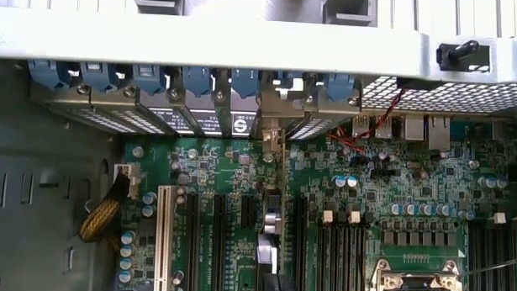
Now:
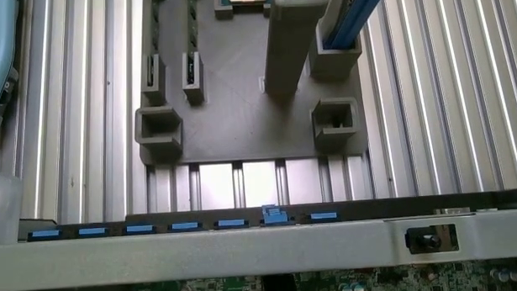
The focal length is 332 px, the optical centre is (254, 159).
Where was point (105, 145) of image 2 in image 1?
hidden
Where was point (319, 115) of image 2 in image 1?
[332, 7]
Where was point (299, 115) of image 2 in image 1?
[310, 7]
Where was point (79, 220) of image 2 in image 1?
hidden
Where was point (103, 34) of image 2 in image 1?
out of view
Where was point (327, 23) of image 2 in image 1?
out of view
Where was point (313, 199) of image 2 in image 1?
hidden
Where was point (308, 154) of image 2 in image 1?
hidden
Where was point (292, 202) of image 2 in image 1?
hidden
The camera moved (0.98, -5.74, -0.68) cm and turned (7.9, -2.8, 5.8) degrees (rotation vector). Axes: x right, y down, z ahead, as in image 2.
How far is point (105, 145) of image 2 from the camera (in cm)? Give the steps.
Match in image 1: hidden, so can't triangulate
Estimated depth ≈ 30.8 cm
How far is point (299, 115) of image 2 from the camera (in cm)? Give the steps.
Match in image 1: (310, 7)
Lens distortion: small
With the camera's turn undone = (310, 7) rotated by (-7.9, 2.8, -5.8) degrees = (311, 53)
Shift in y = 53 - 115 = -62 px
Pixels from centre = 53 - 159 = -106 px
Depth = (focal length × move down - pixels from centre × move ahead) / shift = (332 × (-5.74) - (-106) × (-0.68)) / (-62) = (-1905.68 - 72.08) / (-62) = -1977.76 / (-62) = 31.9 cm
